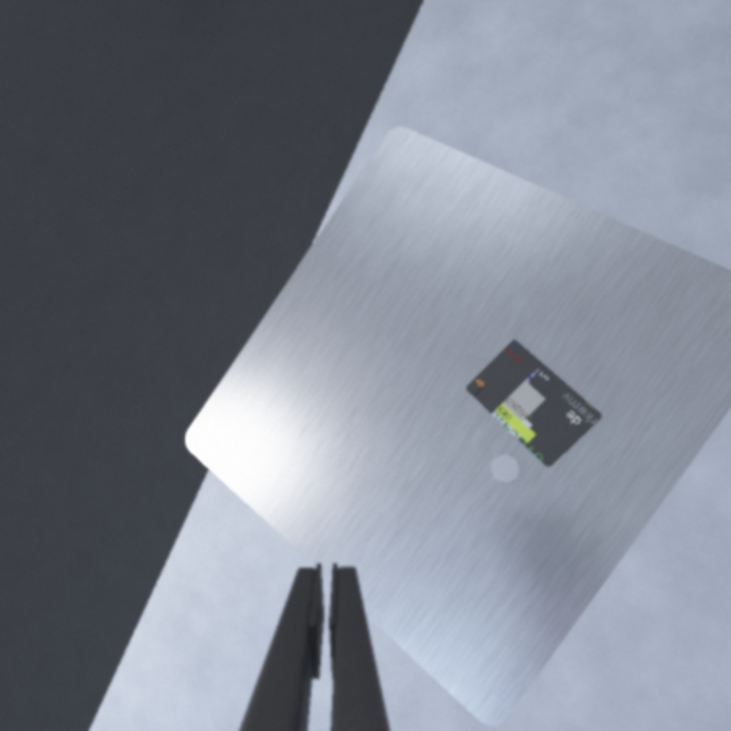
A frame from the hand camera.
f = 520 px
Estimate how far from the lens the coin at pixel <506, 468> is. 381 mm
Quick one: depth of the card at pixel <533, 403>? 386 mm
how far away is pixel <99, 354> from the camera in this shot 1667 mm
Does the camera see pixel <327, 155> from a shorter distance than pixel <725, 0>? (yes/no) no
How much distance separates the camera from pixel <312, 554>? 421 mm
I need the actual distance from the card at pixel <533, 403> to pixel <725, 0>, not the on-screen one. 338 mm
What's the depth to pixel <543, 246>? 410 mm
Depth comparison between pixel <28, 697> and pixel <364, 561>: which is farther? pixel <28, 697>
